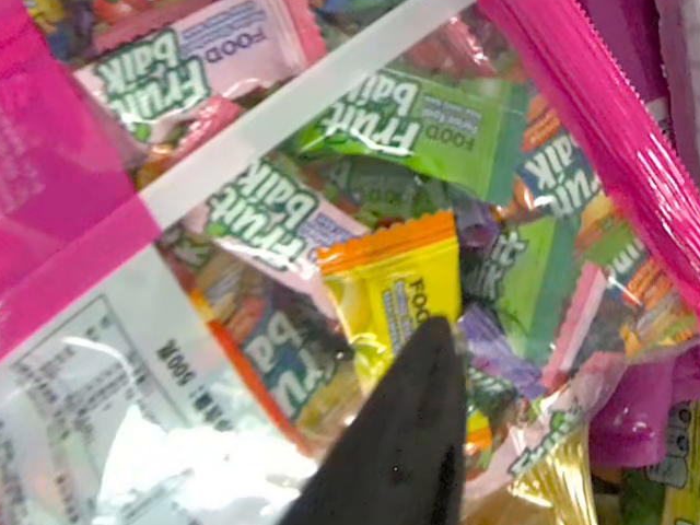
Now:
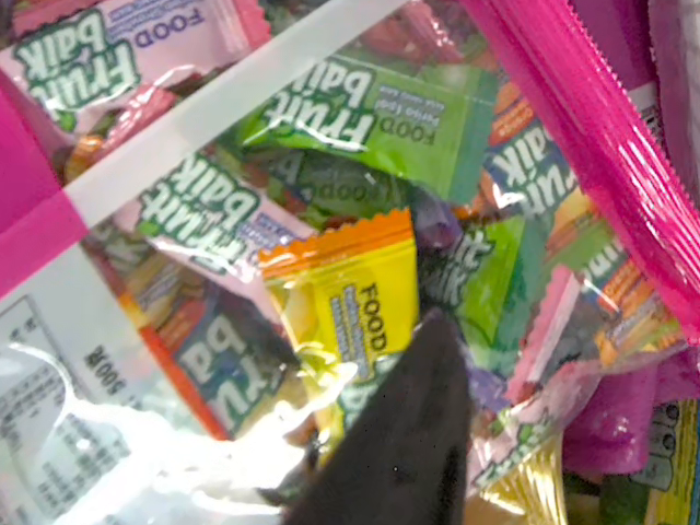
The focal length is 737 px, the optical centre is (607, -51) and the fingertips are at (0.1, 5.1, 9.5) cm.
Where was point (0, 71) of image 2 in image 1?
[81, 86]
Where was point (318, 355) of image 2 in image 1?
[370, 345]
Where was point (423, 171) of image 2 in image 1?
[464, 175]
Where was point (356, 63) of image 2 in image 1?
[403, 76]
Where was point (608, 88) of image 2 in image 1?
[627, 98]
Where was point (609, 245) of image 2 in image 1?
[631, 244]
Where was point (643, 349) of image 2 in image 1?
[663, 342]
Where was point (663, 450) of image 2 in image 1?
[676, 450]
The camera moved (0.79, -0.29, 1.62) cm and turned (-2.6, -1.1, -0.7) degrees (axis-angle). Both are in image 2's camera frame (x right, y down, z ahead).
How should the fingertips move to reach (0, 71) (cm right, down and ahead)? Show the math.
Same point in image 1: (81, 86)
Lens distortion: small
With the camera's turn undone = (81, 86) rotated by (2.6, 1.1, 0.7) degrees = (104, 44)
Disparity in x = 104 - 0 = 104 px
Pixels from centre = 104 - 607 = -503 px
Depth = (focal length * move right - pixels from centre * move ahead) / disparity = (737 * 0.79 - (-503) * 1.62) / 104 = (582.23 - (-814.86)) / 104 = 1397.09 / 104 = 13.4 cm
Right of the camera ≈ -11.1 cm
Down from the camera ≈ 2.1 cm
From the fingertips = (right, down, depth) - fingertips = (-11.1, 2.1, 13.4) - (0.1, 5.1, 9.5) = (-11.2, -3.0, 3.9) cm
If I closed now, would that point be between the fingertips? no
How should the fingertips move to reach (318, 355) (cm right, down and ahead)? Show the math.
Same point in image 1: (370, 345)
Lens distortion: small
With the camera's turn undone = (370, 345) rotated by (2.6, 1.1, 0.7) degrees = (386, 298)
Disparity in x = 386 - 318 = 68 px
Pixels from centre = 386 - 607 = -221 px
Depth = (focal length * move right - pixels from centre * move ahead) / disparity = (737 * 0.79 - (-221) * 1.62) / 68 = (582.23 - (-358.02)) / 68 = 940.25 / 68 = 13.8 cm
Right of the camera ≈ -5.4 cm
Down from the camera ≈ 7.1 cm
From the fingertips = (right, down, depth) - fingertips = (-5.4, 7.1, 13.8) - (0.1, 5.1, 9.5) = (-5.5, 2.0, 4.3) cm
If I closed now, would that point be between the fingertips? no
